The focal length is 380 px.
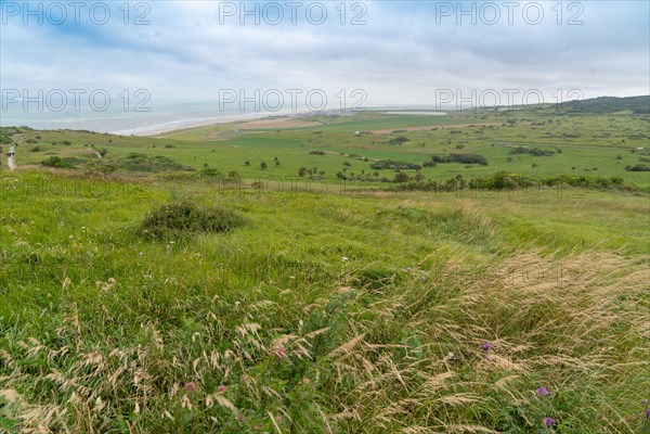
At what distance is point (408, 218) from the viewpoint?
12438 millimetres

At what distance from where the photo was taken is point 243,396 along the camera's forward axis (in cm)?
283

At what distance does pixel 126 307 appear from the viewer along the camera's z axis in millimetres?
4285

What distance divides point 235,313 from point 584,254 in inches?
265

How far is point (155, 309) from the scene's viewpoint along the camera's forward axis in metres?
4.33

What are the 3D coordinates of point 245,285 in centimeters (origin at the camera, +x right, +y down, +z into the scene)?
(-105, 91, 500)

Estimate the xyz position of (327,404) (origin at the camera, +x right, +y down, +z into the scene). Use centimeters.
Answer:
(2, 157, 318)

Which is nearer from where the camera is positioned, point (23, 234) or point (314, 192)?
point (23, 234)

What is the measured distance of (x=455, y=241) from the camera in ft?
32.9

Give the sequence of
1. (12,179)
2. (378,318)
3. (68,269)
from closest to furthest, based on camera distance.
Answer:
(378,318), (68,269), (12,179)

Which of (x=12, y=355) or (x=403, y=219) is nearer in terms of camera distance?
(x=12, y=355)

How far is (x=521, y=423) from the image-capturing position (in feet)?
10.5

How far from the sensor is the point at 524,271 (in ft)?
18.8

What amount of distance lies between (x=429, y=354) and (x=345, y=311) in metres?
1.00

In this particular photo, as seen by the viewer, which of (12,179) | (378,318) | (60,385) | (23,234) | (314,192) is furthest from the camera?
(314,192)

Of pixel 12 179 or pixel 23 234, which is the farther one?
pixel 12 179

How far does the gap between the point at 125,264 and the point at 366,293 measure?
3511mm

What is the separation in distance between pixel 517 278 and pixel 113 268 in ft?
18.7

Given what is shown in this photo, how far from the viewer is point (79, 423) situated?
2.60 m

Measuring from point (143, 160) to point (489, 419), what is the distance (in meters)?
70.9

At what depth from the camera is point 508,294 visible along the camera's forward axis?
16.1ft

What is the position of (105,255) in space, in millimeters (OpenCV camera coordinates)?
(-3301, 579, 5680)

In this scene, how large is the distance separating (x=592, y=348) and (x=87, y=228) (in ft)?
27.3
